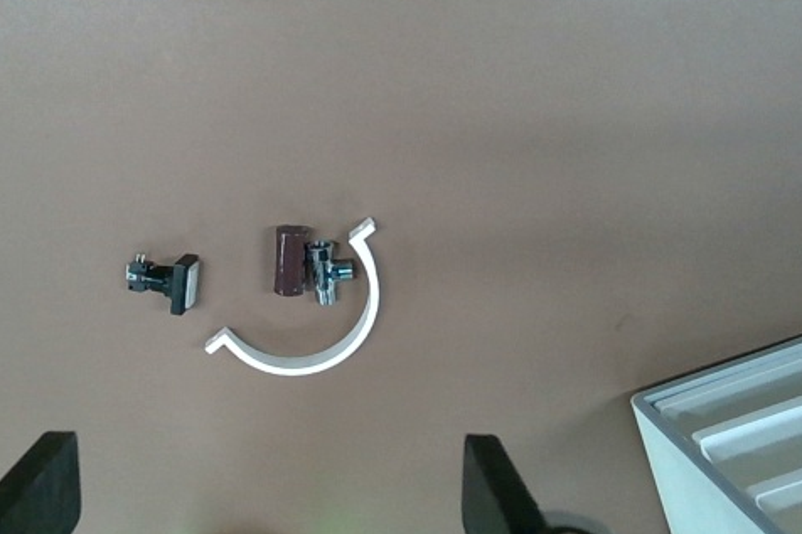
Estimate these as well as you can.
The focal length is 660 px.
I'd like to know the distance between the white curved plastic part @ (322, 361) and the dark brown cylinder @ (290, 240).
The distance is about 126 millimetres.
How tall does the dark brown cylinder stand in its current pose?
It stands 27 millimetres high.
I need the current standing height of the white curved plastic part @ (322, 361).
I'd say 25 millimetres.
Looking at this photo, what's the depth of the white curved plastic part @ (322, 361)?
Roughly 623 millimetres from the viewpoint.
